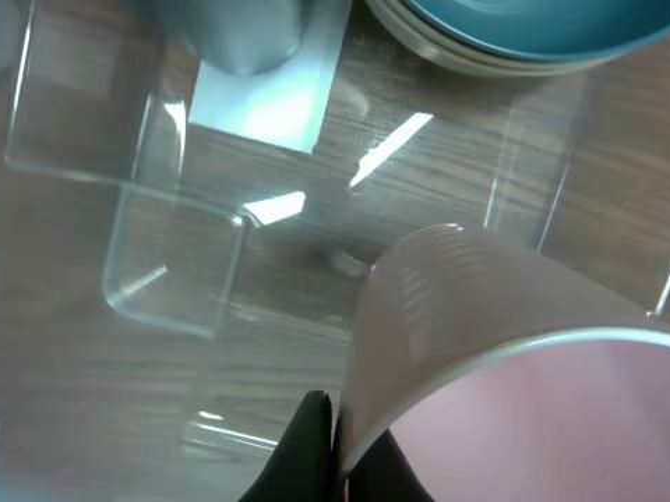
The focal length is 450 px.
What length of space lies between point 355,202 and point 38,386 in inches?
8.72

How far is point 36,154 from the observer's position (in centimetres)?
25.5

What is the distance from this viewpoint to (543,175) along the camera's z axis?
0.857ft

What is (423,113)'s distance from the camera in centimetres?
25.4

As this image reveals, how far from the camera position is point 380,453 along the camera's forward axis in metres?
0.07

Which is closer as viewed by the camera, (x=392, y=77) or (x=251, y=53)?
(x=251, y=53)

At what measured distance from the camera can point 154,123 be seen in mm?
253

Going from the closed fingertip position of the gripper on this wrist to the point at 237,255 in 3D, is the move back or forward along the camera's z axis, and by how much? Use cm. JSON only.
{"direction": "forward", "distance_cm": 17.0}

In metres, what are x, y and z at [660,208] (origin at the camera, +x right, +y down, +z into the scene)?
(0.196, -0.026, 0.266)

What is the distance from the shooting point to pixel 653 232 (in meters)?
0.27

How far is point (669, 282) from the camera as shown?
273 millimetres

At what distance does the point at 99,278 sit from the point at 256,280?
9.1cm

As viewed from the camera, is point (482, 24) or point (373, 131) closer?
point (482, 24)

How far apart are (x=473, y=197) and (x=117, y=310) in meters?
0.22

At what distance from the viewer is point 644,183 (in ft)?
0.86

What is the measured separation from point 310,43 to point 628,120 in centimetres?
18.7

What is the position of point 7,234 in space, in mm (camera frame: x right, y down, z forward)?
(-188, -9, 261)

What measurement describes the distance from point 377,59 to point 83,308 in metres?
0.22

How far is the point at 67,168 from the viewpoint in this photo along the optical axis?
256 millimetres

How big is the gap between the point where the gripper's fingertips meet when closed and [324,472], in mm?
28

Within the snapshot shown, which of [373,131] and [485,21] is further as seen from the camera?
[373,131]

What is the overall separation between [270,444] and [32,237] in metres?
0.19

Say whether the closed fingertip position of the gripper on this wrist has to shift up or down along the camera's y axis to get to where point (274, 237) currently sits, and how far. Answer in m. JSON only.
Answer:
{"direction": "up", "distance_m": 0.042}

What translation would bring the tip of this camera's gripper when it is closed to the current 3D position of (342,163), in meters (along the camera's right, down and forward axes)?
(0.003, -0.084, 0.163)

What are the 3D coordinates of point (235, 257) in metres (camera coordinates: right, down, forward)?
(-0.058, 0.004, 0.265)
